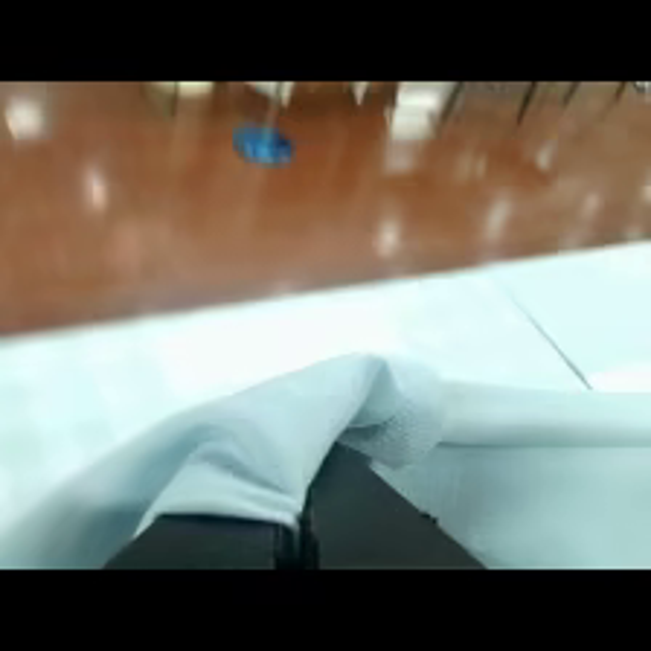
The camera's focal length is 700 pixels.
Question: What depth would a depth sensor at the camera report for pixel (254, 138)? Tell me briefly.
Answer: Roughly 1186 mm.

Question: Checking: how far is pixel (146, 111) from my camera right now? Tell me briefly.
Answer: Roughly 1154 mm from the viewpoint.

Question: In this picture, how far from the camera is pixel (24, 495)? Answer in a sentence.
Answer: The depth is 672 mm.

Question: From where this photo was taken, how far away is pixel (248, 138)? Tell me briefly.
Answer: 1181 mm or so.

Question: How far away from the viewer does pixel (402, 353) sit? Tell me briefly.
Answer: Approximately 935 mm.

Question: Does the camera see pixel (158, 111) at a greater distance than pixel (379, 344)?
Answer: yes

